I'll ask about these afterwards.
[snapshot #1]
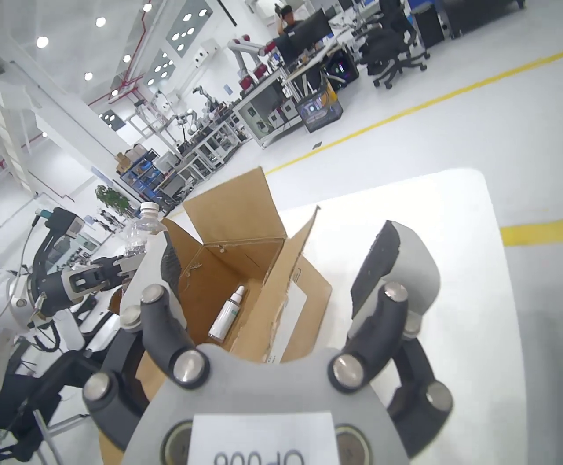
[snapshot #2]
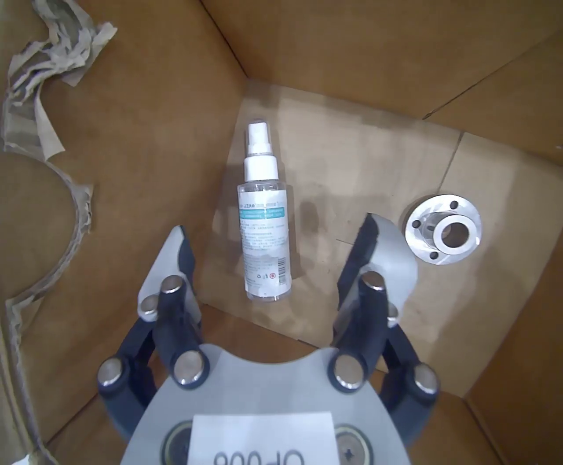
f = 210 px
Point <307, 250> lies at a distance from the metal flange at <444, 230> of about 0.1 metres.
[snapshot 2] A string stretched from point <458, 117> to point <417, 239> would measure 0.1 metres.
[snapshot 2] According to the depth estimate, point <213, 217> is 0.2 metres from the camera.
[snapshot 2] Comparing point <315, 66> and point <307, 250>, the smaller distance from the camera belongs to point <315, 66>.
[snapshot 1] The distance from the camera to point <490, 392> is 0.2 metres.
